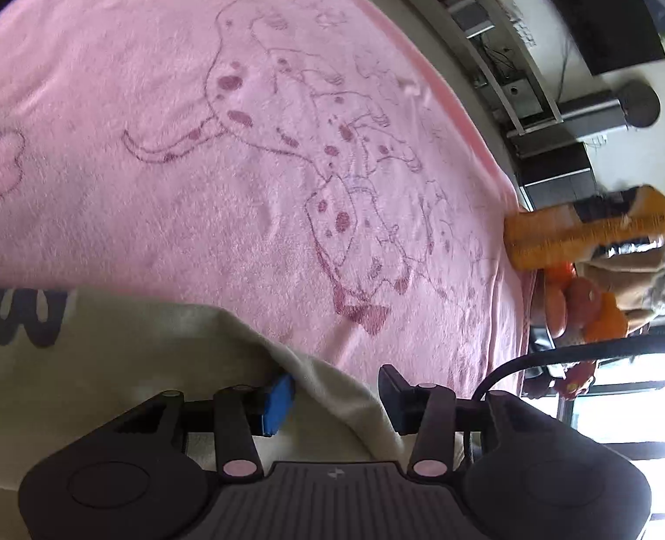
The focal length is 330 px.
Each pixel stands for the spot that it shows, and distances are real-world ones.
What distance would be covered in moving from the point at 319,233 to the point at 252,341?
69 millimetres

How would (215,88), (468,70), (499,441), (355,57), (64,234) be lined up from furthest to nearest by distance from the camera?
(468,70) > (355,57) > (215,88) > (64,234) > (499,441)

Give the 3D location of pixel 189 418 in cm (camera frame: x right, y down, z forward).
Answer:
(-4.3, 4.4, 8.3)

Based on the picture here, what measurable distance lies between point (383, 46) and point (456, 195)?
17.1 cm

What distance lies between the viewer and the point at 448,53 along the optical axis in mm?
1615

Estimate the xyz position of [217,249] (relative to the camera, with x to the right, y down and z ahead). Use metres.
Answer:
(-0.048, -0.009, 0.130)

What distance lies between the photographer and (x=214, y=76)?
14.2 cm

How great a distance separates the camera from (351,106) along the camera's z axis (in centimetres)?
21.2

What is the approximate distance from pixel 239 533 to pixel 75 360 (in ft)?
0.296

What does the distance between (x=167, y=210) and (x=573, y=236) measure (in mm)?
410

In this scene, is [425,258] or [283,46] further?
[425,258]

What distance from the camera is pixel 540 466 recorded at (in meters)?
0.049

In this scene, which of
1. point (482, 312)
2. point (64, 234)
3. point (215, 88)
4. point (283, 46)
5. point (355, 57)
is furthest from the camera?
point (482, 312)

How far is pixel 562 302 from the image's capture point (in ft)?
1.214

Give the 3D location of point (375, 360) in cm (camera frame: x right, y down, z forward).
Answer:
(2.5, 5.1, 18.0)

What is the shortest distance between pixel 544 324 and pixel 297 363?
38.8 cm

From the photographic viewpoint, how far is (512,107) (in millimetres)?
1694

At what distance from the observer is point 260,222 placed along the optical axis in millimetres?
147

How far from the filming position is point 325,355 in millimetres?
157

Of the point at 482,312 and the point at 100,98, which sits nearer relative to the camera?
the point at 100,98

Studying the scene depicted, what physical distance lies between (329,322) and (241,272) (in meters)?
0.053

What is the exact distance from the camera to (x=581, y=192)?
1660mm

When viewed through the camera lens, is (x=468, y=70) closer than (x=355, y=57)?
No
